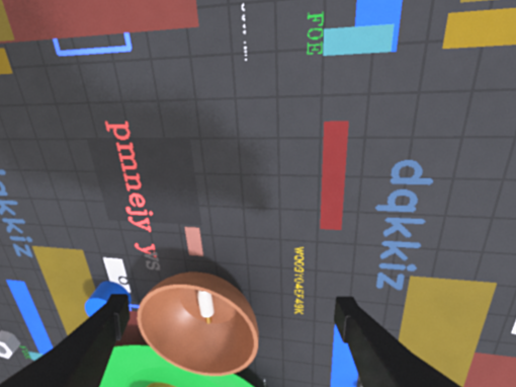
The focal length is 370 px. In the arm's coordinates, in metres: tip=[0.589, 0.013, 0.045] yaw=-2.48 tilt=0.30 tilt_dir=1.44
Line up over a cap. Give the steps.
Cap: at (103, 295)
Spot straight below the gripper: (261, 207)
Error right in the picture: about -0.130 m
Error up in the picture: about -0.095 m
Picture right, in the arm's axes = (cos(yaw), sin(yaw)) = (cos(-2.48), sin(-2.48)) = (-0.789, -0.614)
Picture up, in the arm's axes = (-sin(yaw), cos(yaw)) = (0.614, -0.789)
Move = error right * picture right + error up * picture up = -0.130 * (-0.789, -0.614) + (-0.095) * (0.614, -0.789) = (0.044, 0.155) m
New position = tip + move = (0.589, 0.013) + (0.044, 0.155) = (0.633, 0.168) m
Length of the move = sqrt(0.044^2 + 0.155^2) = 0.161 m
Lined up to begin with (within 0.02 m)? 0.161 >= 0.02, so no
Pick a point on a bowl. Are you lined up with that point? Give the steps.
Bowl: at (191, 332)
Spot straight below the gripper: (261, 207)
Error right in the picture: about -0.054 m
Error up in the picture: about -0.128 m
Picture right, in the arm's axes = (cos(yaw), sin(yaw)) = (cos(-2.48), sin(-2.48)) = (-0.789, -0.614)
Picture up, in the arm's axes = (-sin(yaw), cos(yaw)) = (0.614, -0.789)
Move = error right * picture right + error up * picture up = -0.054 * (-0.789, -0.614) + (-0.128) * (0.614, -0.789) = (-0.036, 0.134) m
New position = tip + move = (0.589, 0.013) + (-0.036, 0.134) = (0.553, 0.147) m
Length of the move = sqrt((-0.036)^2 + 0.134^2) = 0.139 m
Lined up (within 0.02 m)? 0.139 >= 0.02, so no
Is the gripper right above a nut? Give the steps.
Nut: at (4, 343)
Spot straight below the gripper: (261, 207)
Error right in the picture: about -0.271 m
Error up in the picture: about -0.200 m
Picture right, in the arm's axes = (cos(yaw), sin(yaw)) = (cos(-2.48), sin(-2.48)) = (-0.789, -0.614)
Picture up, in the arm's axes = (-sin(yaw), cos(yaw)) = (0.614, -0.789)
Move = error right * picture right + error up * picture up = -0.271 * (-0.789, -0.614) + (-0.200) * (0.614, -0.789) = (0.091, 0.324) m
New position = tip + move = (0.589, 0.013) + (0.091, 0.324) = (0.680, 0.337) m
Length of the move = sqrt(0.091^2 + 0.324^2) = 0.337 m
Lined up (within 0.02 m)? 0.337 >= 0.02, so no
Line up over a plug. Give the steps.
Plug: at (205, 305)
Spot straight below the gripper: (261, 207)
Error right in the picture: about -0.039 m
Error up in the picture: about -0.090 m
Picture right, in the arm's axes = (cos(yaw), sin(yaw)) = (cos(-2.48), sin(-2.48)) = (-0.789, -0.614)
Picture up, in the arm's axes = (-sin(yaw), cos(yaw)) = (0.614, -0.789)
Move = error right * picture right + error up * picture up = -0.039 * (-0.789, -0.614) + (-0.090) * (0.614, -0.789) = (-0.024, 0.095) m
New position = tip + move = (0.589, 0.013) + (-0.024, 0.095) = (0.565, 0.108) m
Length of the move = sqrt((-0.024)^2 + 0.095^2) = 0.098 m
Lined up to begin with (within 0.02 m)? 0.098 >= 0.02, so no
